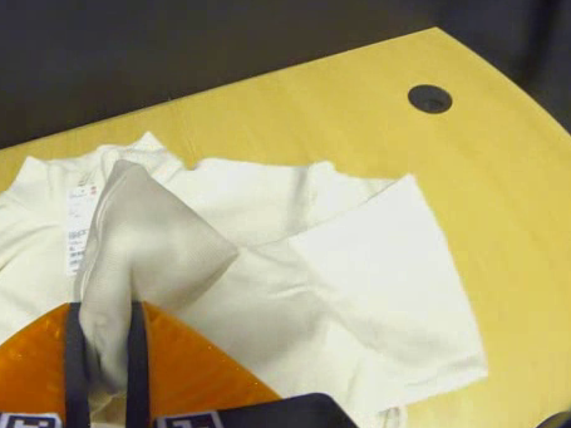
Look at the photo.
Input: What's the distance from my viewpoint to the lifted sleeve at pixel (148,247)?
Output: Approximately 15.7 cm
Input: How far back from the lens is pixel (101,54)?
Output: Approximately 35.2 cm
Input: Determine the distance from the lifted sleeve at pixel (148,247) to pixel (126,109).
Output: Approximately 35.8 cm
Input: Please report the distance between the lens and pixel (271,19).
Output: Approximately 41.6 cm
Input: So how much further back is pixel (126,109) than pixel (216,406), then?
Output: Approximately 35.7 cm
